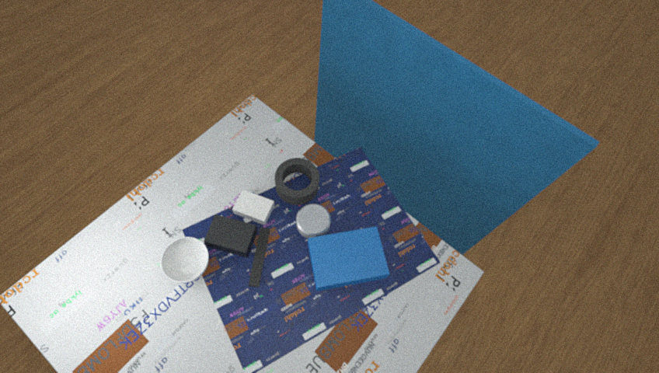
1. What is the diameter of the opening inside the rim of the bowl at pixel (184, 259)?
10.1 cm
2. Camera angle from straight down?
27 deg
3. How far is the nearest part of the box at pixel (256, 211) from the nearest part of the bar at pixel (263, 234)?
0.9 cm
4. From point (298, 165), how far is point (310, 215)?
14.2 cm
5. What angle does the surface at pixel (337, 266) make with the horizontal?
0 deg
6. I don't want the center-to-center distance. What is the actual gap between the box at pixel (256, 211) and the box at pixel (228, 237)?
2.2 cm
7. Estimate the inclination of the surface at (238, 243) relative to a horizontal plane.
0 deg
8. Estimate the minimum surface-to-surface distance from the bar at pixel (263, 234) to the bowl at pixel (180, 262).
10.0 cm
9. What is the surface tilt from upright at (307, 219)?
90 deg
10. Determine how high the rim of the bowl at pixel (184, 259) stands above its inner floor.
4.9 cm
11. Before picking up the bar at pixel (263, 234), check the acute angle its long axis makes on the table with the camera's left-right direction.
83 deg
